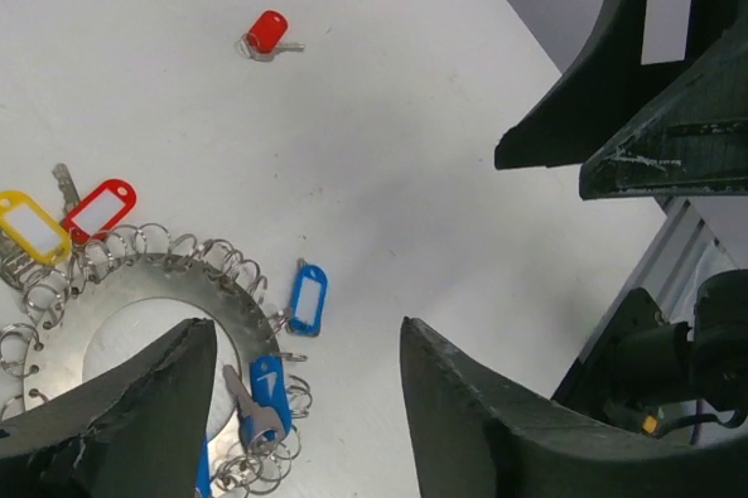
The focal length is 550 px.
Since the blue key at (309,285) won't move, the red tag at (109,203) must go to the right in the image to meet it.
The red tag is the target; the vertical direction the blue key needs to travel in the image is up.
